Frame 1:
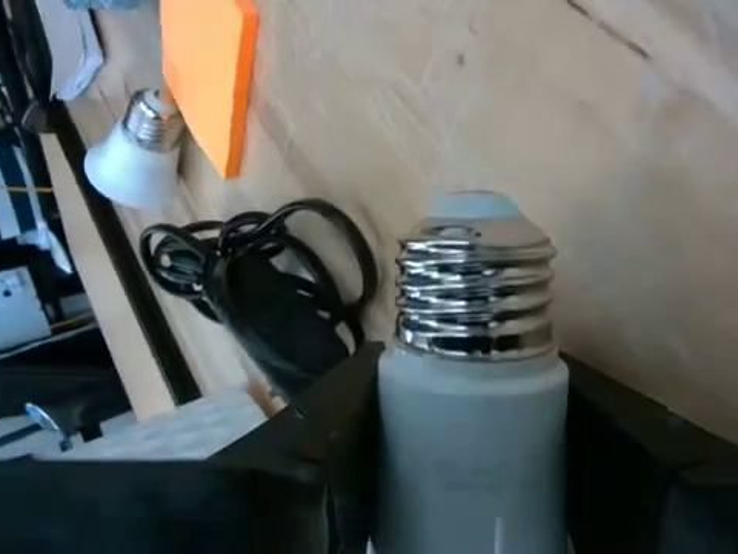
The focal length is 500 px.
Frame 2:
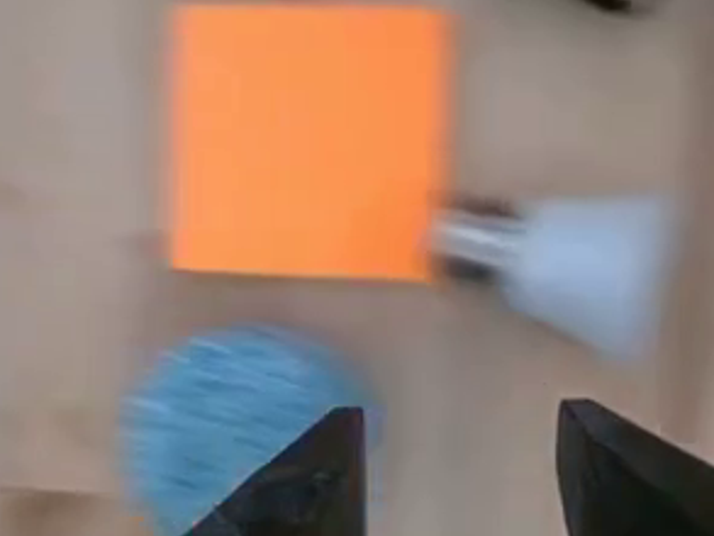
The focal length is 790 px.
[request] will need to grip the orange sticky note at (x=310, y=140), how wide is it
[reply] about 83mm
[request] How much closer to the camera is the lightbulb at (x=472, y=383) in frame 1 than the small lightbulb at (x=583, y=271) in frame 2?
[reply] 112mm
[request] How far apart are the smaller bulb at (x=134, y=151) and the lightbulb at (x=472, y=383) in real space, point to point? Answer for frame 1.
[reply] about 246mm
